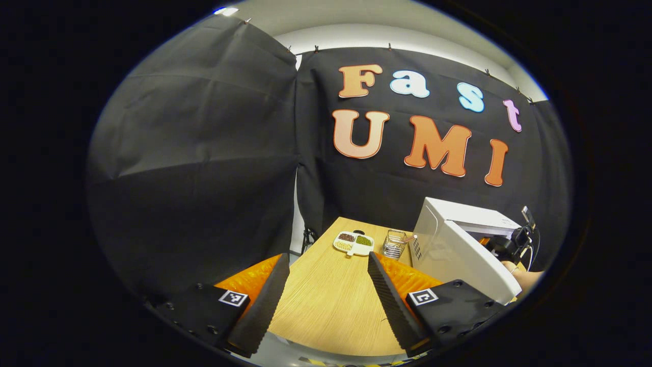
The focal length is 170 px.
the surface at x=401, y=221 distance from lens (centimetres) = 87.5
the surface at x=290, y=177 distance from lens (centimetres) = 103.7
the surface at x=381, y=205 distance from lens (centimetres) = 91.4
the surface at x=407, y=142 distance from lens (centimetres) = 76.4
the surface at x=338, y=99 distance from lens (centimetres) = 87.7
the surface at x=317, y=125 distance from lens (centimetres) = 102.9
